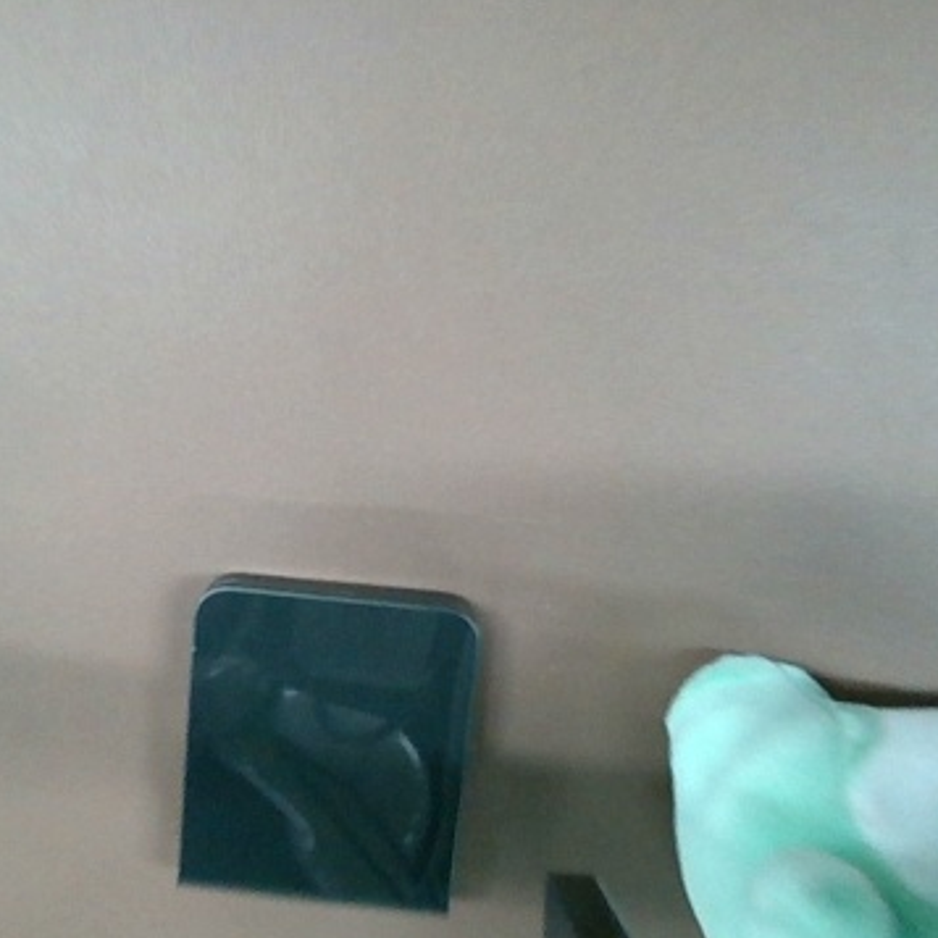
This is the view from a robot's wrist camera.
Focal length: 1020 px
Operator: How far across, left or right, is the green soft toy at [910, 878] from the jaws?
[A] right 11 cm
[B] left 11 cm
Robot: A
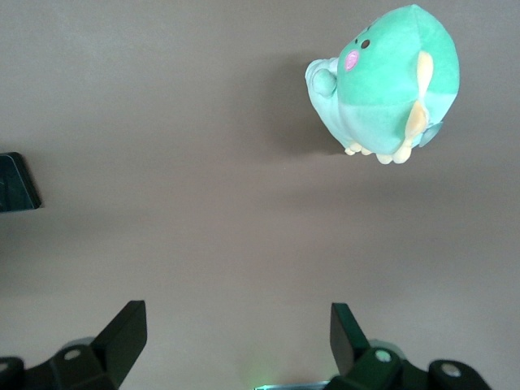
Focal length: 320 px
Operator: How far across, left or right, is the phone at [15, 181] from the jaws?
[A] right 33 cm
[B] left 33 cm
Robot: B
